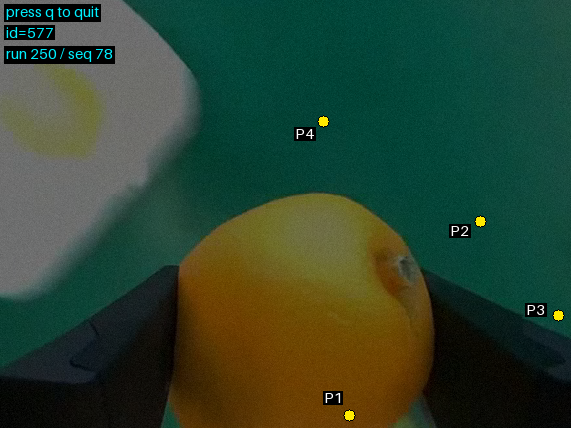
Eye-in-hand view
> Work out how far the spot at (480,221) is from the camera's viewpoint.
Approximately 11.5 inches.
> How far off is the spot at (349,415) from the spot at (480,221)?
Approximately 9.7 inches.
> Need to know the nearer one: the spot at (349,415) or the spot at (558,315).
The spot at (349,415).
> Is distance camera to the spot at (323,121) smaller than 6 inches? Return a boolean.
False
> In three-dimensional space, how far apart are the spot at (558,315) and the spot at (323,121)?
Approximately 8.6 inches.
